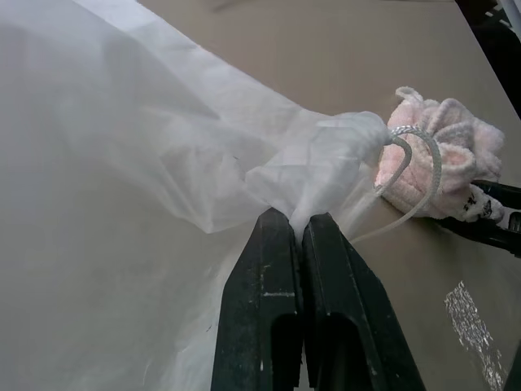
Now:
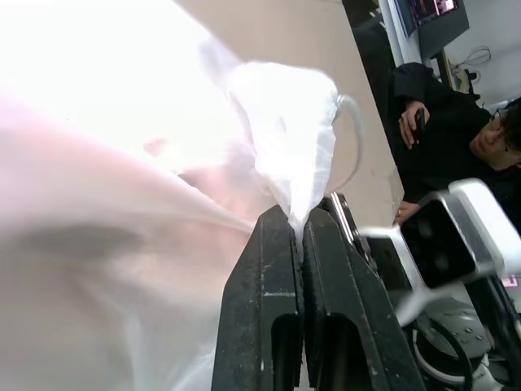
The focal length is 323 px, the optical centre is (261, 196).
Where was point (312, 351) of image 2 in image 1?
on the gripper
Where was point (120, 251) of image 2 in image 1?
hidden
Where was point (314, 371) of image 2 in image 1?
on the gripper
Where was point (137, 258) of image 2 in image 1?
hidden
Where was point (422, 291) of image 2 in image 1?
out of view
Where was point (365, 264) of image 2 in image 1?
on the gripper
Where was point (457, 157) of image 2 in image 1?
out of view
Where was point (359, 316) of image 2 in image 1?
on the gripper
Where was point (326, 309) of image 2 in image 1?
on the gripper
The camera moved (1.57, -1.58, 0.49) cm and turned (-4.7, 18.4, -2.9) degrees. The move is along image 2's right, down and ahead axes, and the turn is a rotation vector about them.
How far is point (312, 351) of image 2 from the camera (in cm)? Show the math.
Match in image 1: it moves with the camera, so can't triangulate
Estimated depth: about 6.3 cm
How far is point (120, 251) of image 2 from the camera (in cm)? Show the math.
Match in image 1: hidden, so can't triangulate
Estimated depth: about 12.3 cm
